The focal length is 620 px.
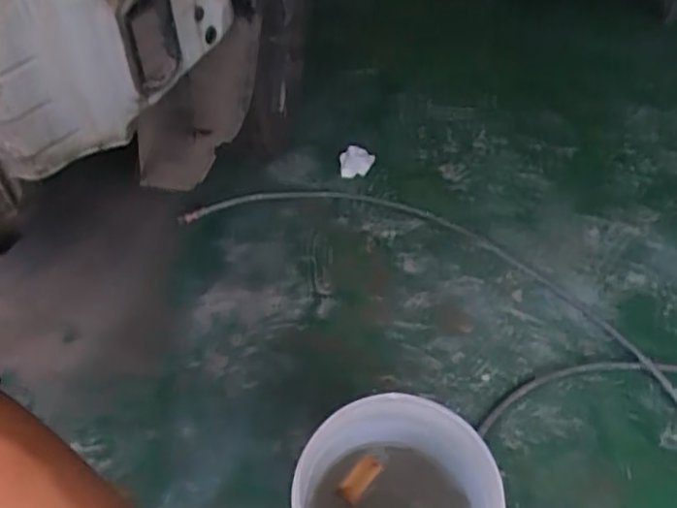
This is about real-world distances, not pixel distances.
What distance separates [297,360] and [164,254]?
45.4 centimetres

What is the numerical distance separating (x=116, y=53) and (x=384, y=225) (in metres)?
0.891

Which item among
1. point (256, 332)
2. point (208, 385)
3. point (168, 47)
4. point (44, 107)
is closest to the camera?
point (44, 107)

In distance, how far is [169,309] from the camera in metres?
1.531

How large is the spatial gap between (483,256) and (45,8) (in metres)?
1.127

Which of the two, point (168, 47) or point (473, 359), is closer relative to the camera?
point (168, 47)

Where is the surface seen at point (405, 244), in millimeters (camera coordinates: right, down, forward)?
(179, -24, 1653)

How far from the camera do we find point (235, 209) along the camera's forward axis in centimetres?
169.8

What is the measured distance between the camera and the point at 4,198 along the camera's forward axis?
109.0 cm

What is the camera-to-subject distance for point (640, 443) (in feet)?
4.156

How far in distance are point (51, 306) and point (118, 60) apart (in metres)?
0.690

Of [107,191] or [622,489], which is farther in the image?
[107,191]

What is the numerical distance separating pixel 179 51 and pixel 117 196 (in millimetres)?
472

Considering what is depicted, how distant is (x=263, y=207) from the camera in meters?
1.677

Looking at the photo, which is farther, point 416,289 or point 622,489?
point 416,289

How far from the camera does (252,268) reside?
5.236ft

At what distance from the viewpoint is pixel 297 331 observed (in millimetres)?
1432

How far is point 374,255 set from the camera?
1.628m

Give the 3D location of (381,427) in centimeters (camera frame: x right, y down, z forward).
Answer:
(7.0, 28.0, 100.6)

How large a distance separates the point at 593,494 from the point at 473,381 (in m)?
0.311

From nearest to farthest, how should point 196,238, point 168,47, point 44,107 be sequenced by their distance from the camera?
point 44,107, point 168,47, point 196,238

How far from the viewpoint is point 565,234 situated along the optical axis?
1.666 metres

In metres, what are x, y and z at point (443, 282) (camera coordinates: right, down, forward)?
(0.265, 0.072, 1.567)
